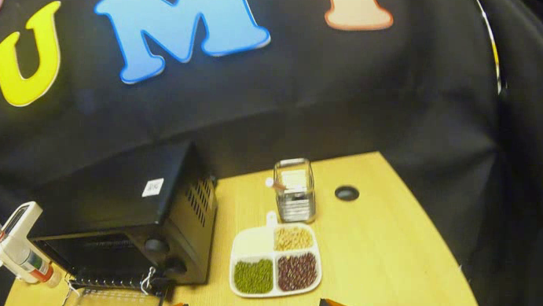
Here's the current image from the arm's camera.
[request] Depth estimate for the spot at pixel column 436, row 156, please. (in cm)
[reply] The depth is 59.0 centimetres.
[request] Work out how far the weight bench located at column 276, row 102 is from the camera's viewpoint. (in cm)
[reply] The camera can't see the weight bench from here.
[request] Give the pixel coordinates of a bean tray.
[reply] column 275, row 260
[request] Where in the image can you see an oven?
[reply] column 130, row 219
